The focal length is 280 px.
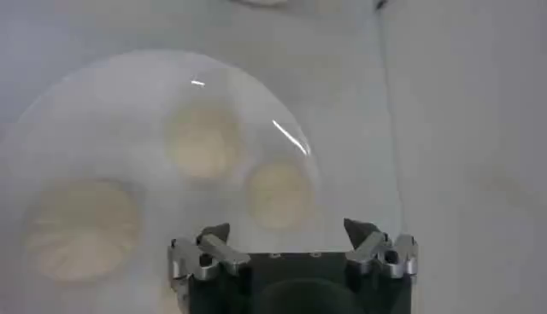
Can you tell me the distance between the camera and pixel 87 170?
0.811 feet

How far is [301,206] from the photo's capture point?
13.78 inches

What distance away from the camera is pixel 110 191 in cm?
25.4

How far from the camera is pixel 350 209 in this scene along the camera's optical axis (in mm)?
396

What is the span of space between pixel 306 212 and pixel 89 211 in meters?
0.231

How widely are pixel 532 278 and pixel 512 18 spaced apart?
0.309 m

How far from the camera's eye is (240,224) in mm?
310

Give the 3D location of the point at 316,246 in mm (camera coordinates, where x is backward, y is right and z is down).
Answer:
(-351, 52, 107)

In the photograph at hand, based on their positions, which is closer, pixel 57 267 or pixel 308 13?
pixel 57 267

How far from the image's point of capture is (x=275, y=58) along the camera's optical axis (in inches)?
15.10

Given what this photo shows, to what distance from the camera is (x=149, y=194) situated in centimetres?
27.1

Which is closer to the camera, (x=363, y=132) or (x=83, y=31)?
(x=83, y=31)

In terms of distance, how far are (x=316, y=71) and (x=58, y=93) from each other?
1.035 feet

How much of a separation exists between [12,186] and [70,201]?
0.039 metres

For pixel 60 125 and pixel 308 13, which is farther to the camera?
pixel 308 13

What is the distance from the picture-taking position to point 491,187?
34.7 centimetres

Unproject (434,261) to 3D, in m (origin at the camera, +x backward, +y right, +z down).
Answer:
(-0.406, 0.234, 0.148)

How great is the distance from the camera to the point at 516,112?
1.080ft

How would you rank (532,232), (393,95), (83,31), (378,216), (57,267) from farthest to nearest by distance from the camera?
(393,95), (378,216), (532,232), (83,31), (57,267)

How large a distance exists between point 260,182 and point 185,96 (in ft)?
0.417

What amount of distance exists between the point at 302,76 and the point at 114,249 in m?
0.313

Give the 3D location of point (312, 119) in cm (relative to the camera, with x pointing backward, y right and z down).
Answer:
(-39.5, 5.2, -5.9)

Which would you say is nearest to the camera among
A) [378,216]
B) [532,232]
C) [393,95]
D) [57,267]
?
[57,267]
